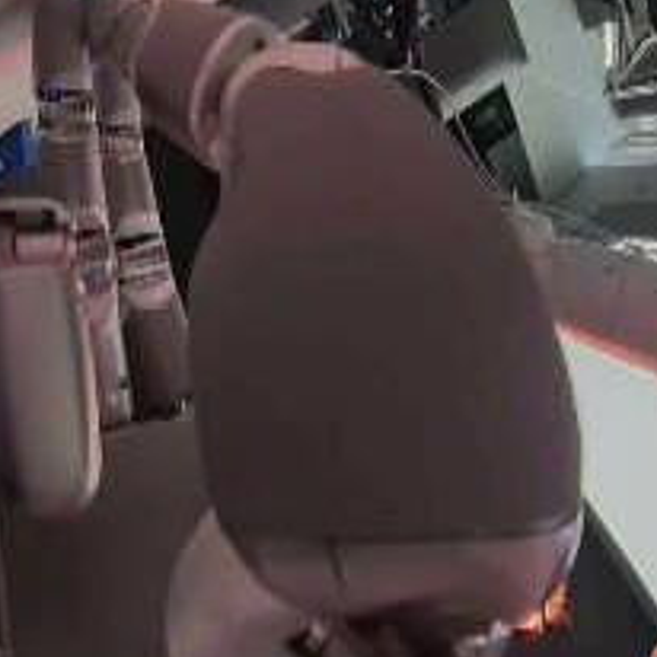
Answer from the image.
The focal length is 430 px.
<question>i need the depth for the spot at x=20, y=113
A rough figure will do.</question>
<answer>0.15 m.</answer>
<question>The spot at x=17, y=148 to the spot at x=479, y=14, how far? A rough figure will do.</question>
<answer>1.55 m.</answer>
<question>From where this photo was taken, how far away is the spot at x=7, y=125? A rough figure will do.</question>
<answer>0.15 m.</answer>
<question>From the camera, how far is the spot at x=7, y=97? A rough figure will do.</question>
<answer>0.12 m.</answer>
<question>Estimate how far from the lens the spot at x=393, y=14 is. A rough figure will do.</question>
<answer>0.63 m.</answer>
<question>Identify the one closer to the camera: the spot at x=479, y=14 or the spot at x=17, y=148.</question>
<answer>The spot at x=17, y=148.</answer>
